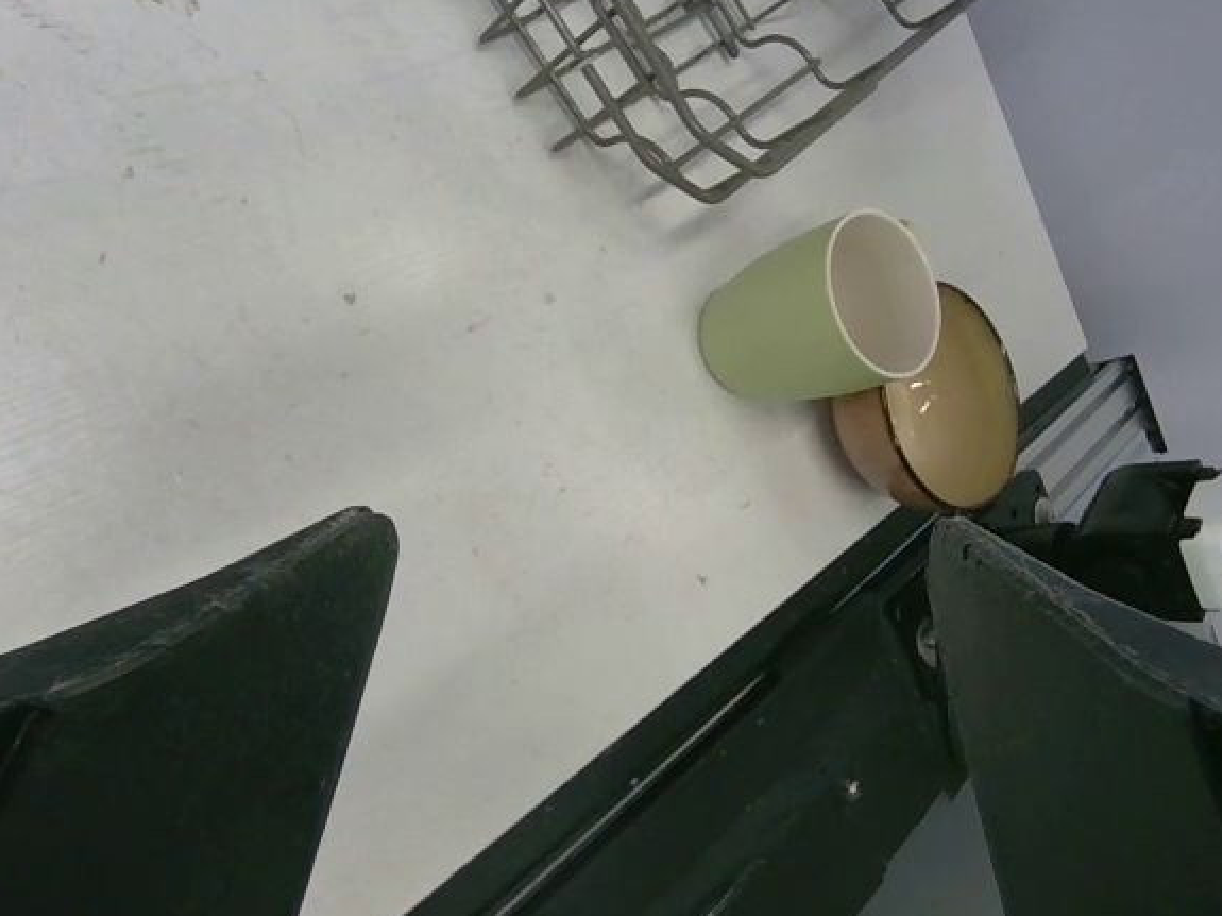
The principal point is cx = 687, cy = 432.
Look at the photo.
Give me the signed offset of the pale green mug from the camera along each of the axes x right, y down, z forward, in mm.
[59, -48, 408]
